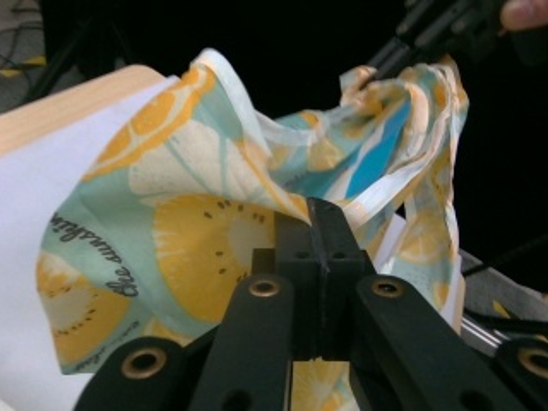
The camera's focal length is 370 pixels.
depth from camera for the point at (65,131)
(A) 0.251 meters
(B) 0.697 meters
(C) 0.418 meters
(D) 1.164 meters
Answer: C
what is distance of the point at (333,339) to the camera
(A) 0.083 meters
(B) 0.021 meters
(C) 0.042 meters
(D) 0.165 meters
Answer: A
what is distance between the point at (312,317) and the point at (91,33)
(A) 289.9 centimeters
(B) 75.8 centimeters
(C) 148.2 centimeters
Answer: C
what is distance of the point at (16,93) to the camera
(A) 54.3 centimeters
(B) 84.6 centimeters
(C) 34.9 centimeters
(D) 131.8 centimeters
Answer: D
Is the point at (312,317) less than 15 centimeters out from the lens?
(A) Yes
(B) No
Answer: A
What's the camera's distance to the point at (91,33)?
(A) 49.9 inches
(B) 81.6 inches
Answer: A
